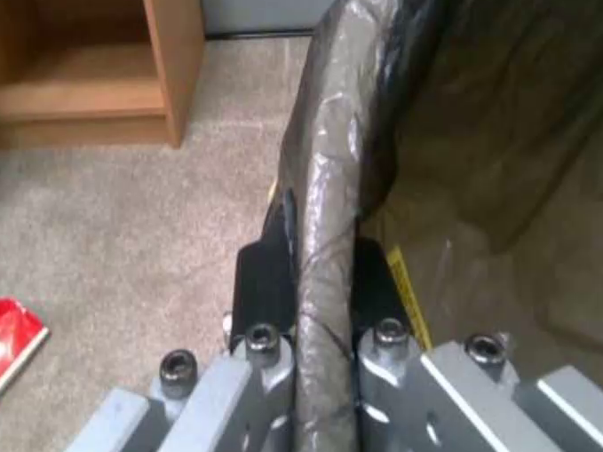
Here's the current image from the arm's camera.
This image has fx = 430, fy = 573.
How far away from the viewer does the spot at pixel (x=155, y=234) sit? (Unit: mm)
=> It's 697 mm away.
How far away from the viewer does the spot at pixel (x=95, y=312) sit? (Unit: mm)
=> It's 617 mm away.
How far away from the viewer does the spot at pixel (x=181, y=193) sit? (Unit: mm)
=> It's 747 mm away.
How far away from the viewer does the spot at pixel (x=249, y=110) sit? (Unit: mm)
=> It's 871 mm away.
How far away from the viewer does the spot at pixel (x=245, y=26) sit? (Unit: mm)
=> It's 1015 mm away.
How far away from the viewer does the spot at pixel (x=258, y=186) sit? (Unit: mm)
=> It's 752 mm away.
